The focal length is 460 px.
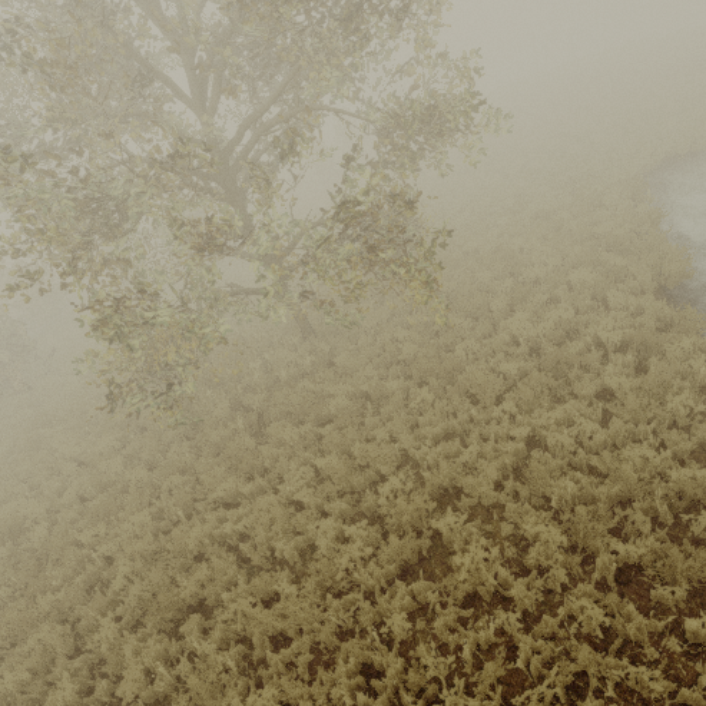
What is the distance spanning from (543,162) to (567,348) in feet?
46.4

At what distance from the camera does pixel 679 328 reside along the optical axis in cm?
864

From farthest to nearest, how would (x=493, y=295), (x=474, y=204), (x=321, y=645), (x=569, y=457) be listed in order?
(x=474, y=204) → (x=493, y=295) → (x=569, y=457) → (x=321, y=645)

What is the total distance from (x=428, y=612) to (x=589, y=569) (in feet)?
7.27

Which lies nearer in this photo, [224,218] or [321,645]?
[321,645]

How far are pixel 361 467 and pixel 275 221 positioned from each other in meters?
4.97

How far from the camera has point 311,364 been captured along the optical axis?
1230 centimetres

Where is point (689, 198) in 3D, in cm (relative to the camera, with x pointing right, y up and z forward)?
(1051, 480, 1375)

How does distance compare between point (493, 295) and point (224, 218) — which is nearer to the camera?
point (224, 218)

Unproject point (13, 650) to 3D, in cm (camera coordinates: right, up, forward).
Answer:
(-562, -498, 787)

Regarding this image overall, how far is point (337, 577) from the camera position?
21.1ft

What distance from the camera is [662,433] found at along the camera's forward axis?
7.02 m

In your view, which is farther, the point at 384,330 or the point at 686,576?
the point at 384,330

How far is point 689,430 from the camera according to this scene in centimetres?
691

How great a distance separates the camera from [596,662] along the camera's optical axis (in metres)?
4.75

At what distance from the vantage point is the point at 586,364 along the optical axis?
903 cm

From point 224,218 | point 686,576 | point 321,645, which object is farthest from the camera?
point 224,218

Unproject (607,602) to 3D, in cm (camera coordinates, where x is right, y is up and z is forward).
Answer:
(303, -296, 510)

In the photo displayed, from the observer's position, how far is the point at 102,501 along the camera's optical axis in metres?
9.89

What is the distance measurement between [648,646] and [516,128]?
96.5 ft

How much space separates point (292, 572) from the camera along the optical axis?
748 cm

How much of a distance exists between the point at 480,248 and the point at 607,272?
458cm

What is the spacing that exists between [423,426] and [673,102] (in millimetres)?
21662
